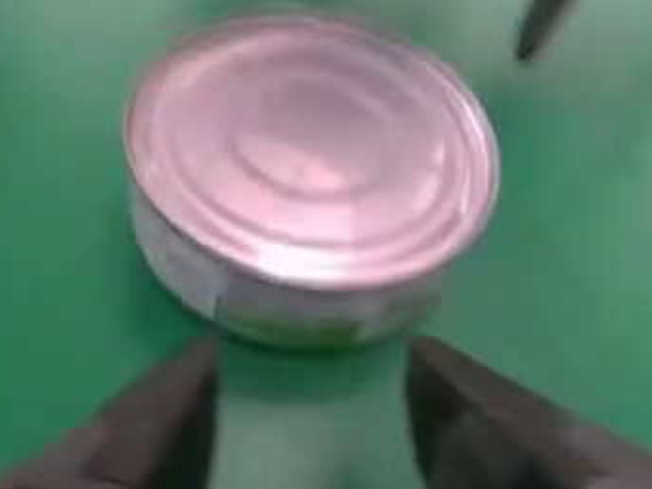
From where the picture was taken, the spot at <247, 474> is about thirteen centimetres away.
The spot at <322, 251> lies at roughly eleven centimetres from the camera.
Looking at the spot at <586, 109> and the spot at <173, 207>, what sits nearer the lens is the spot at <173, 207>.
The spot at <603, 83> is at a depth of twenty-three centimetres.
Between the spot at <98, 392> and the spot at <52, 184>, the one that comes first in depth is the spot at <98, 392>.
